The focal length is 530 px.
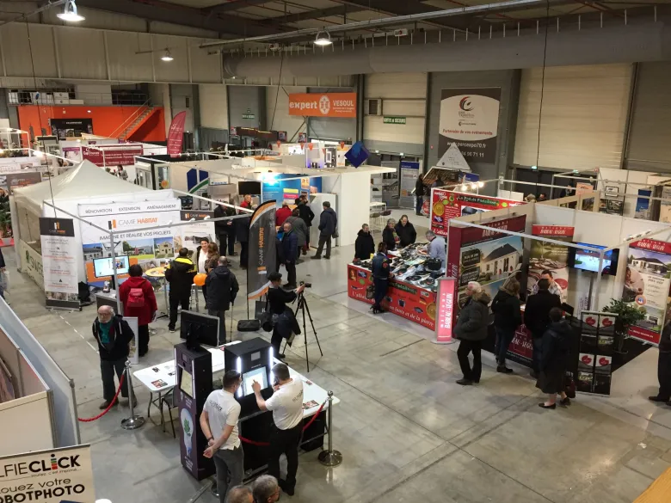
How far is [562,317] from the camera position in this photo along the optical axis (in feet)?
19.2

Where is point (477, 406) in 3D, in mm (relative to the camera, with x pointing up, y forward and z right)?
(-1798, 6164, 1653)

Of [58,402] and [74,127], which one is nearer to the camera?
[58,402]

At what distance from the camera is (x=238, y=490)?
2914mm

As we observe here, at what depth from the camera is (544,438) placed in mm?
5559

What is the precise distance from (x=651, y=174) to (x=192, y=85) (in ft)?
75.2

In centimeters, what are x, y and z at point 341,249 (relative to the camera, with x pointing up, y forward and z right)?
(4, 1301, 14)

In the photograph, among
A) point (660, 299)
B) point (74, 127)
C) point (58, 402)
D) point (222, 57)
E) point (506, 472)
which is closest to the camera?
point (58, 402)

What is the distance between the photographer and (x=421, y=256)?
31.9ft

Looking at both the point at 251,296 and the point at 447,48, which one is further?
the point at 447,48

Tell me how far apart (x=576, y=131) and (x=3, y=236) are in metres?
15.2

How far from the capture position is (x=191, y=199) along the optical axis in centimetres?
1328

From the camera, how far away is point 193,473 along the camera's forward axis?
4844 mm

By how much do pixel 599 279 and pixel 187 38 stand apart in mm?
15191

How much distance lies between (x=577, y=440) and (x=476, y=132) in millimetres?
13027

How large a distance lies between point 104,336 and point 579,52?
32.1 feet

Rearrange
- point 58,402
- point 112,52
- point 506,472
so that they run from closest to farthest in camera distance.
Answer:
point 58,402, point 506,472, point 112,52

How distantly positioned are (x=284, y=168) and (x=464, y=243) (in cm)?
775

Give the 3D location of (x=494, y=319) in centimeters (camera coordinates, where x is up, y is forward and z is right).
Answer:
(-89, 697, 208)

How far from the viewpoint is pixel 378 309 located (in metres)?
8.94

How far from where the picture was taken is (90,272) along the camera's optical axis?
9.34m

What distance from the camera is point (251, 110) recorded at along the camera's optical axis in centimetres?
2584
